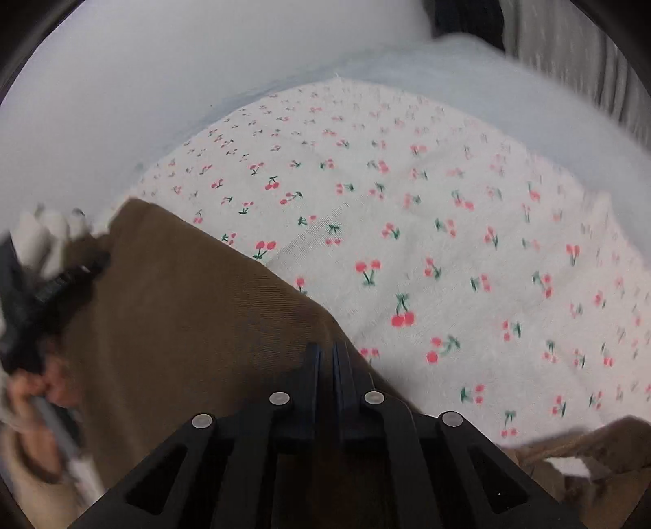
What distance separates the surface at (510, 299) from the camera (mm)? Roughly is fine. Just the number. 120
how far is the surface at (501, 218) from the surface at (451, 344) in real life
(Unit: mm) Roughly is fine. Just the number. 106
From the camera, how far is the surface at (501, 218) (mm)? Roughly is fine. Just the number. 147
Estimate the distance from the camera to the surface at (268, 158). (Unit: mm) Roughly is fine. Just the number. 221
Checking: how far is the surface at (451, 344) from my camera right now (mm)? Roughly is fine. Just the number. 118
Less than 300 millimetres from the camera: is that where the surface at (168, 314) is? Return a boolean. true
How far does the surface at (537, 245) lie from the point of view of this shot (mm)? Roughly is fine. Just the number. 132
